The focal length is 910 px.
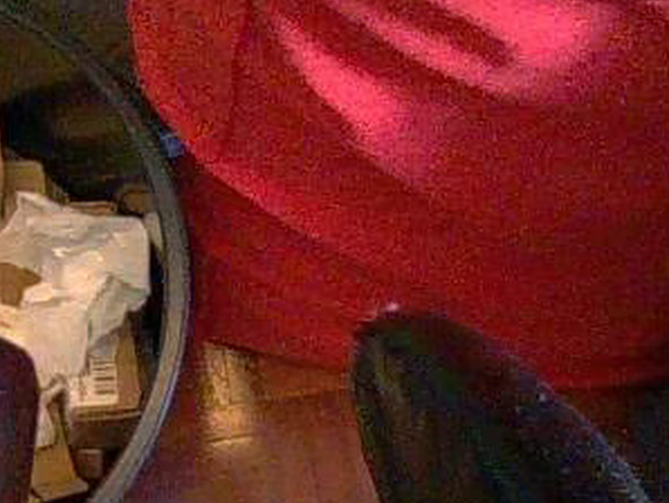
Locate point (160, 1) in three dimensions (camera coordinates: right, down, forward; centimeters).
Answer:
(-5.9, -8.4, 30.7)

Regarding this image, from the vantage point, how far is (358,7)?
0.242 metres

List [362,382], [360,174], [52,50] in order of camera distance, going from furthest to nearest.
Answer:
[52,50] → [360,174] → [362,382]

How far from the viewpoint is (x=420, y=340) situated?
92 mm

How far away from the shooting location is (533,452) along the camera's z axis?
7.2 centimetres

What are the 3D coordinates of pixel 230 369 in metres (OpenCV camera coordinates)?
(-0.076, 0.085, 0.646)

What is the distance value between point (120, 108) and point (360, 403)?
0.316m

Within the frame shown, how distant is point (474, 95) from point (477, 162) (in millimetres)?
43

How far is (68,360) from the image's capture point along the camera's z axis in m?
0.462

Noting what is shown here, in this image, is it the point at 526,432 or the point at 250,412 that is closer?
the point at 526,432

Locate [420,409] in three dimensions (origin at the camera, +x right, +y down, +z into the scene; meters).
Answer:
(0.008, 0.015, 0.087)

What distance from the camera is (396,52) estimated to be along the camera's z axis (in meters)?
0.264

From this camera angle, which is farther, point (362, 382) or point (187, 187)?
point (187, 187)

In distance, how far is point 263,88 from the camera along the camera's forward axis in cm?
31.4

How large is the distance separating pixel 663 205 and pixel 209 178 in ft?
0.603

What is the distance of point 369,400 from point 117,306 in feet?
1.224

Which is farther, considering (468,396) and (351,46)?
(351,46)

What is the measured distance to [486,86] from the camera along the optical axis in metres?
0.275

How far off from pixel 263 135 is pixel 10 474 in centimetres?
27.4

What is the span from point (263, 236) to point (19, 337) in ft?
0.498

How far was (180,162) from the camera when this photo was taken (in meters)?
0.420

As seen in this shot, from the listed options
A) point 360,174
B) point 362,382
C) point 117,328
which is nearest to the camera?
point 362,382

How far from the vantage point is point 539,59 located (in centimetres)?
25.8
